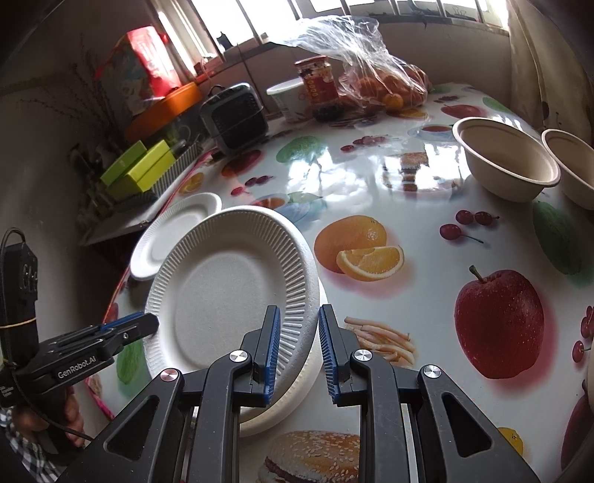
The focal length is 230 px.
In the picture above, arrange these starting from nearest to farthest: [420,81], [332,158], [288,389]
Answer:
[288,389] → [332,158] → [420,81]

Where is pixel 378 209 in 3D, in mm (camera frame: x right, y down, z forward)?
(79, -42, 209)

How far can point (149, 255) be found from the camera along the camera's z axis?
0.992 feet

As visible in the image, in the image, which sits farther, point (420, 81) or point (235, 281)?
point (420, 81)

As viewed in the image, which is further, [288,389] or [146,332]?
[146,332]

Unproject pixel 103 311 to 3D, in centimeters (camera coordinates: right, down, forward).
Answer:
(-94.6, 28.4, 79.9)

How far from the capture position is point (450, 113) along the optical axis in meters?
0.291

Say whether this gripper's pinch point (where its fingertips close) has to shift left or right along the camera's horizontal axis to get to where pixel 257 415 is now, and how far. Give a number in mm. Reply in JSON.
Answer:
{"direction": "left", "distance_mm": 24}

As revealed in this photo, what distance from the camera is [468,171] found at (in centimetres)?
19.6

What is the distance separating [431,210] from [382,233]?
5.6 cm

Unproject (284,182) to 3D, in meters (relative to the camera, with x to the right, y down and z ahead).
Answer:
(-0.015, -0.094, 0.294)

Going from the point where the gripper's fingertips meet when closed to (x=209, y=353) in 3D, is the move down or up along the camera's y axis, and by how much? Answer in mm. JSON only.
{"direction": "down", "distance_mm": 39}

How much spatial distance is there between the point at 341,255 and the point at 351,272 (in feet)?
0.065

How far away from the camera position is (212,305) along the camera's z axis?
0.560 ft

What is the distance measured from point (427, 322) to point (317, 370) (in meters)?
0.081

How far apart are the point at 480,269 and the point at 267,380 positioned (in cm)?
16.8

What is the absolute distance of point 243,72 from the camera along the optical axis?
1.791 feet

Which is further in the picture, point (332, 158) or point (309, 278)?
point (332, 158)

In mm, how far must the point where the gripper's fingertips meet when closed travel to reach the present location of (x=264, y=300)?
34

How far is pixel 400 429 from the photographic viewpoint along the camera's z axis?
4.3 centimetres

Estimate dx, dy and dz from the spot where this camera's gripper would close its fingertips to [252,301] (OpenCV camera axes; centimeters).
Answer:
(-3.2, -0.2, 2.8)

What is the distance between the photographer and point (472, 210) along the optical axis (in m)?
0.167

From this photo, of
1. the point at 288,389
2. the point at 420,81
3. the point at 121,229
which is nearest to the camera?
the point at 288,389

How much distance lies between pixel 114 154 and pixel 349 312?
42.32 inches

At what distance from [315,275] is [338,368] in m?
0.067

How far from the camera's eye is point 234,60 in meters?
0.518

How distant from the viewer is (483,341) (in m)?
0.106
